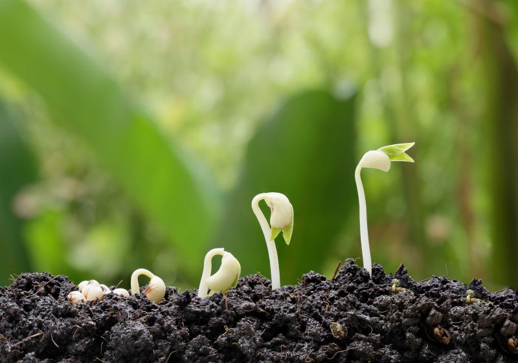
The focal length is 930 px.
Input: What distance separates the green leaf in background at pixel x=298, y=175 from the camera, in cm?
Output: 78.2 centimeters from the camera.
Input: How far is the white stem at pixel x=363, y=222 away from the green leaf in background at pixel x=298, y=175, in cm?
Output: Estimated: 45.3 centimeters.
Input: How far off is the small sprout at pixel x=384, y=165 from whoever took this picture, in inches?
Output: 12.6 inches from the camera.
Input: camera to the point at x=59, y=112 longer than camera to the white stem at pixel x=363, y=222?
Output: yes
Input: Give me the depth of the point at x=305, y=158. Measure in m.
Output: 0.779 meters or so.
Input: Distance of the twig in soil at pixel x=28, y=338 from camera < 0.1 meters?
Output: no
